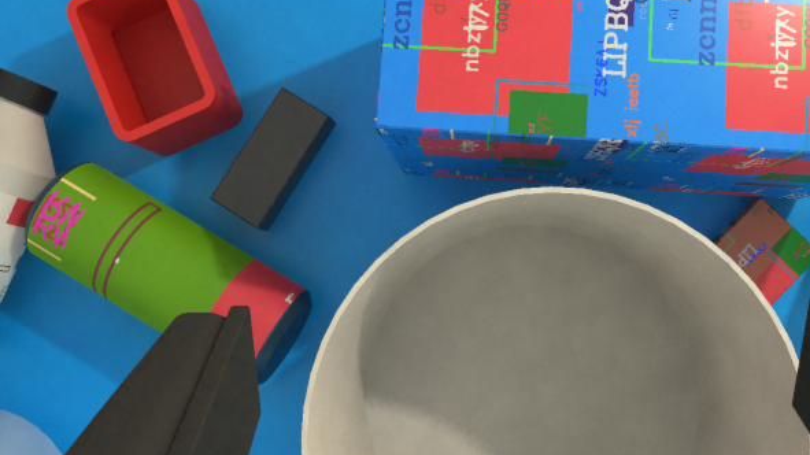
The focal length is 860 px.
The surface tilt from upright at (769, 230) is 90°.
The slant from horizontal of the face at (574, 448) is 0°.
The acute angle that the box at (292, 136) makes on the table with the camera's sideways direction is 58°.
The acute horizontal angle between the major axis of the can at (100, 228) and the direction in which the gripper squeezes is 31°.
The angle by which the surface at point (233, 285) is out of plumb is 59°.
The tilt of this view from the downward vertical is 6°.
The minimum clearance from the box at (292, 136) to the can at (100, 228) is 1.3 centimeters.
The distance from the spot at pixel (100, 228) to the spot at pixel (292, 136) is 10.0 centimeters.
